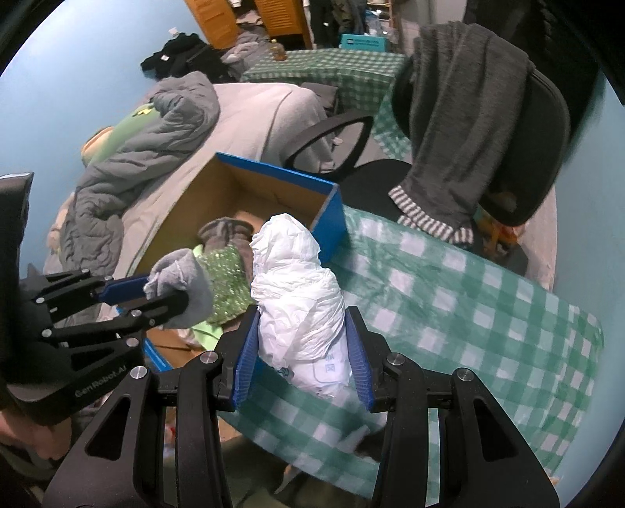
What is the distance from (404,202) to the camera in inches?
22.81

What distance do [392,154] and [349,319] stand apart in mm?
1371

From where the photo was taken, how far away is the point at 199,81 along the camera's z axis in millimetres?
1012

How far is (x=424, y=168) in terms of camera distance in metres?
0.55

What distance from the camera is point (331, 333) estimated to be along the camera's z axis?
0.328ft

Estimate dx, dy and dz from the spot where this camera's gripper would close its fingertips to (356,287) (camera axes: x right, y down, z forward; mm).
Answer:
(73, 10, 194)

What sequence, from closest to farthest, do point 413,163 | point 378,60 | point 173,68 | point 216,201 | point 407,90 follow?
1. point 216,201
2. point 407,90
3. point 413,163
4. point 378,60
5. point 173,68

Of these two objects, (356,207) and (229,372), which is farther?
(356,207)

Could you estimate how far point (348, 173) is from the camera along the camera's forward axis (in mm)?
673

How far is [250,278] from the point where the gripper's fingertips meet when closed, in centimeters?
21.6

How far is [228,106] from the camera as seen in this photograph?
1.06 m

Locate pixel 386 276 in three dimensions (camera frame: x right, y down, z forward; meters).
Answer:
(0.115, 0.033, 0.317)

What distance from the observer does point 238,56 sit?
1414 mm

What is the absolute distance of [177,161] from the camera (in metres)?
0.95

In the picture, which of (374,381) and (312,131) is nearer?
(374,381)

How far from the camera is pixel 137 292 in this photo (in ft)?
0.49

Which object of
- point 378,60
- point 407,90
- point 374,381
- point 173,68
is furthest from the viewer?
point 173,68

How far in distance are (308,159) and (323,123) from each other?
2.022 feet

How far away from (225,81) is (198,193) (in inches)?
70.16

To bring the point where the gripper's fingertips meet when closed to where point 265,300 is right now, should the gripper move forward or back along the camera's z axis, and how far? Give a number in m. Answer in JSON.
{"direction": "back", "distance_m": 0.023}

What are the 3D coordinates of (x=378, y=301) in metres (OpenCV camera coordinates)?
(0.102, 0.064, 0.308)

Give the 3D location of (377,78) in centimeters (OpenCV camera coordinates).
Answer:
(41.7, -97.9, 104.4)

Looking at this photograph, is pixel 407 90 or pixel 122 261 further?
pixel 122 261

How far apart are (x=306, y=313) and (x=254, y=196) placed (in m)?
0.37

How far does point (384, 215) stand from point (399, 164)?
0.19 m

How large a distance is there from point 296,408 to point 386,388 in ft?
0.90

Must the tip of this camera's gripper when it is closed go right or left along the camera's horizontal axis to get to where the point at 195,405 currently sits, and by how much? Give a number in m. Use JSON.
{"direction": "left", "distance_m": 0.031}
